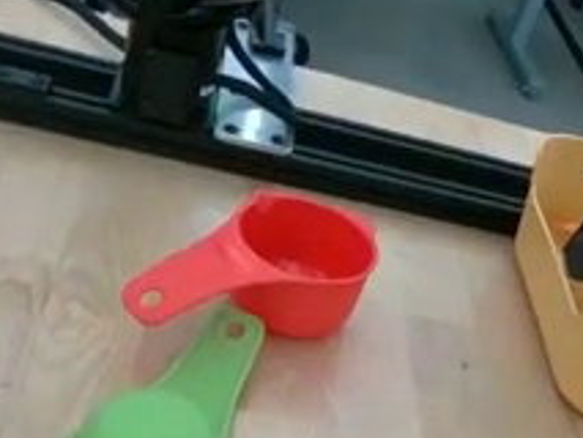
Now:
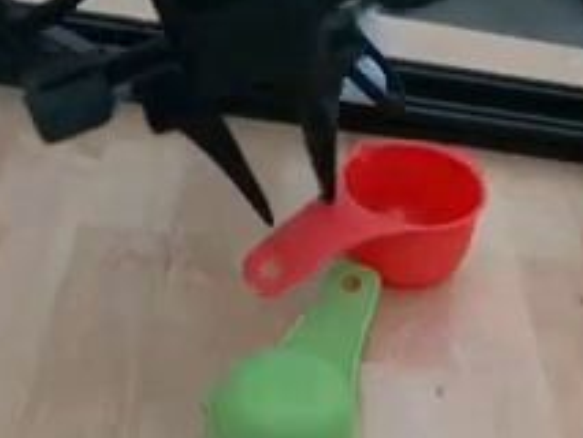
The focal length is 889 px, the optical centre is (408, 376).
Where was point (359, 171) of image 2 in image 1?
[255, 219]
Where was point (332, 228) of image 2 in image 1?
[221, 269]
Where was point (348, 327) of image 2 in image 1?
[227, 373]
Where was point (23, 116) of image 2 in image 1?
out of view
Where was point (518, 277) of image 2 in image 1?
[405, 336]
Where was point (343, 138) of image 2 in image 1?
[242, 183]
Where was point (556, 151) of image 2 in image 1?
[456, 216]
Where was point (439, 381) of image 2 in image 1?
[314, 435]
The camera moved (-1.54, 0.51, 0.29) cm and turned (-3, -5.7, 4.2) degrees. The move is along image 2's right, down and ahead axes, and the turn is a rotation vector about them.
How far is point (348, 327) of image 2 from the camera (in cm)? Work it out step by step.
Match in image 1: (227, 373)
Lens distortion: small
Without the rotation = (227, 373) rotated by (3, 5.7, -4.2) degrees = (316, 337)
Disparity in x = 316 - 348 = -32 px
Pixels from centre = 316 - 408 = -92 px
Depth = (focal length * move right - pixels from centre * move ahead) / disparity = (889 * (-1.54) - (-92) * 0.29) / (-32) = (-1369.06 - (-26.68)) / (-32) = -1342.38 / (-32) = 41.9 cm
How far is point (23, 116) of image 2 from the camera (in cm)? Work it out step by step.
Match in image 1: out of view, so can't triangulate
Depth: about 50.4 cm
